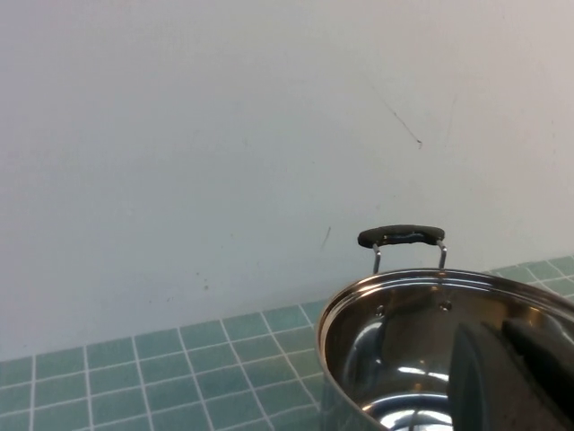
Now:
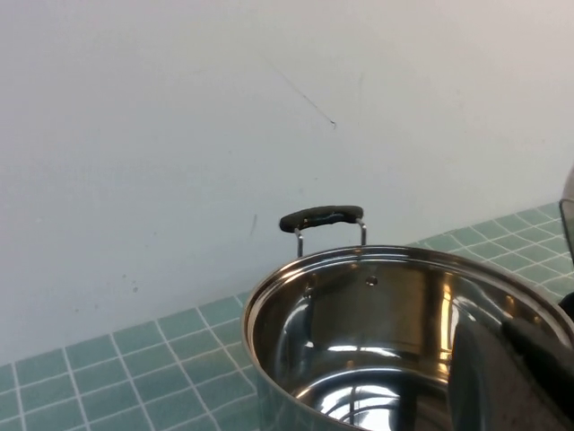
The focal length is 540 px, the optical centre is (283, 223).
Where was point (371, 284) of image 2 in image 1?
[445, 308]
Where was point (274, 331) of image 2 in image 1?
[345, 344]
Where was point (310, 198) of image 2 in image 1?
[385, 216]
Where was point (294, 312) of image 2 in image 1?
[367, 327]
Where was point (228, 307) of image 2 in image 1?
[292, 316]
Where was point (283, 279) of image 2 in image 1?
[360, 292]
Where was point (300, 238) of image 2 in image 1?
[377, 254]
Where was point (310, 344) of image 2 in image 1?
[379, 361]
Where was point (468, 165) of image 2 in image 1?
[553, 199]
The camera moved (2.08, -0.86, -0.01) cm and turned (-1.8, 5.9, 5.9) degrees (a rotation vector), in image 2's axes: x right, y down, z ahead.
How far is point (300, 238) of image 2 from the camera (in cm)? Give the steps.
Match in image 1: (377, 254)
Lens distortion: small
Without the rotation = (377, 254) rotated by (1.8, -5.9, -5.9) degrees = (322, 230)
Parallax in x = 322 - 300 = 22 px
Pixels from centre = 322 - 283 = 39 px
Depth = (focal length · move right - pixels from centre · move ahead) / parallax = (540 · 2.08 - 39 · (-0.01)) / 22 = (1123.2 - (-0.39)) / 22 = 1123.59 / 22 = 51.1 cm
